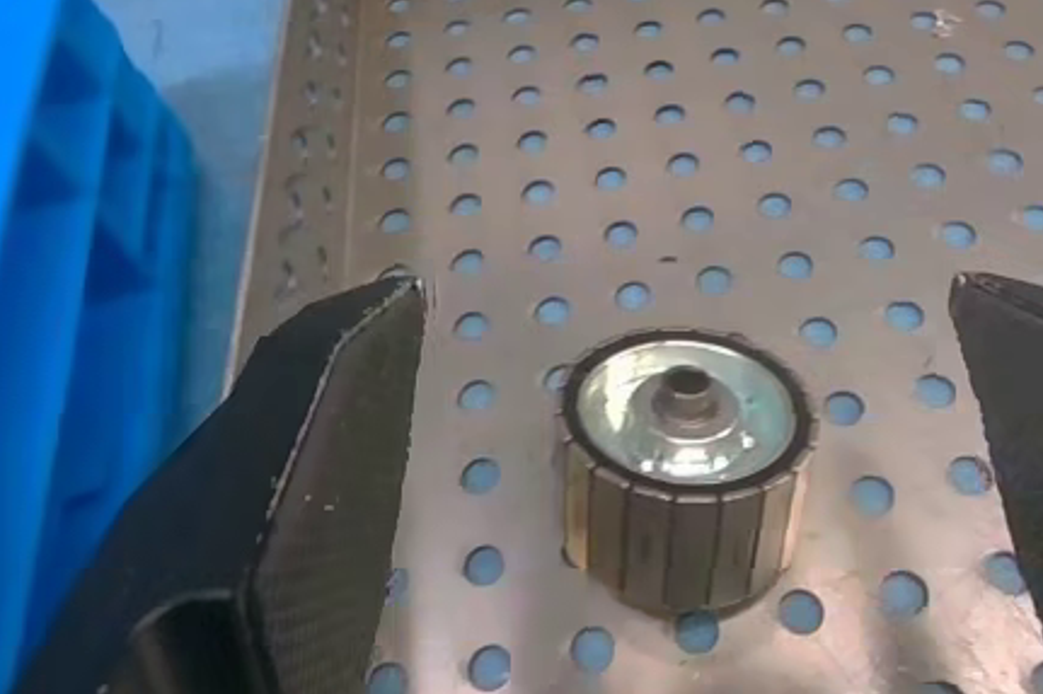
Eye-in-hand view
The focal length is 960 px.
Guess how far the ribbed silvery roller is from the lens. Answer: Roughly 13.0 centimetres.
Give me the width of the ribbed silvery roller, please. Answer: I'd estimate 3.2 centimetres.
